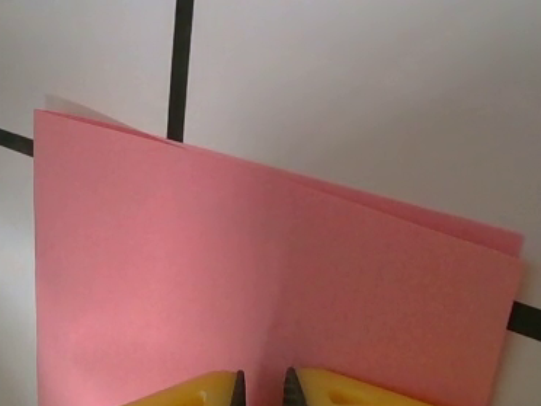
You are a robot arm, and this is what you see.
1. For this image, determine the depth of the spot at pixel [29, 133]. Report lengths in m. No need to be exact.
The spot at pixel [29, 133] sits about 0.12 meters away.
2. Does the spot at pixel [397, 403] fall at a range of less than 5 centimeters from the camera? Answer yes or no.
No
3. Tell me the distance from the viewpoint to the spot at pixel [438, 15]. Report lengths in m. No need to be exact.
0.07 meters, roughly.
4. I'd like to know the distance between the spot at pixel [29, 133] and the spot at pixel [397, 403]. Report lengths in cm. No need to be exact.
Approximately 9 centimeters.
